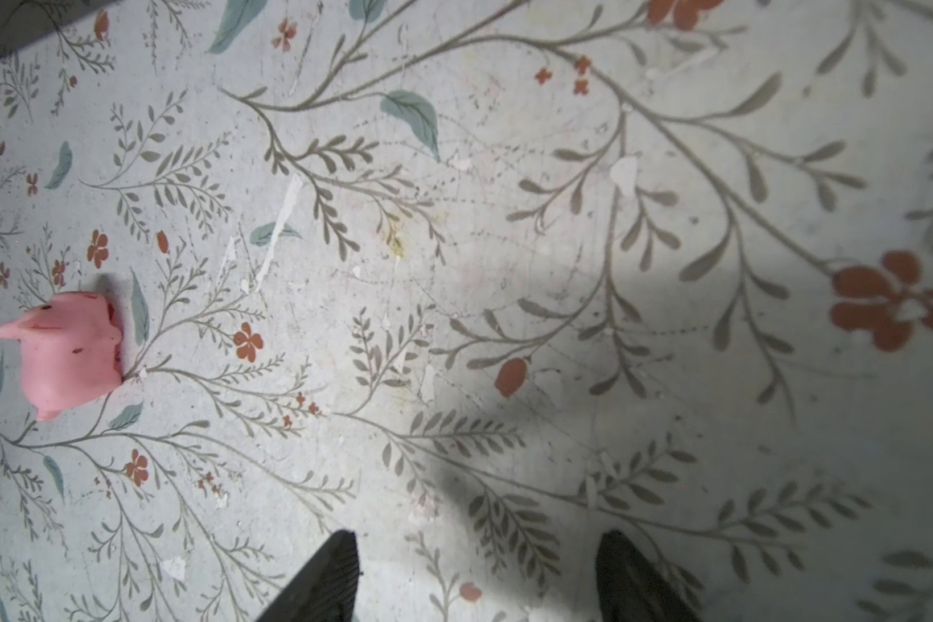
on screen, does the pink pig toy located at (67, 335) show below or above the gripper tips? above
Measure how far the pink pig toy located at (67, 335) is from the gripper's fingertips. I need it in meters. about 0.18 m
